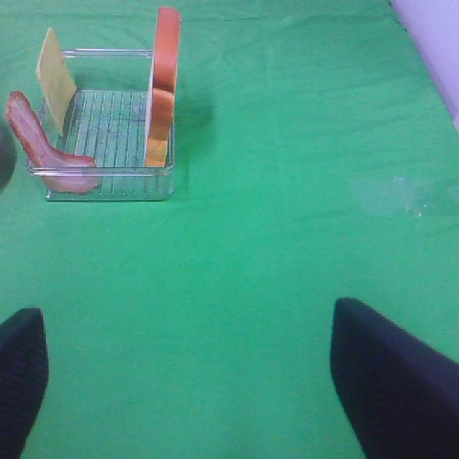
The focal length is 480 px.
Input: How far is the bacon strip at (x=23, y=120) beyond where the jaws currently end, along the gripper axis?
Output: 32.5 cm
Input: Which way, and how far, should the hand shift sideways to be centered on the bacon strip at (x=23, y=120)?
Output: left: 13.4 cm
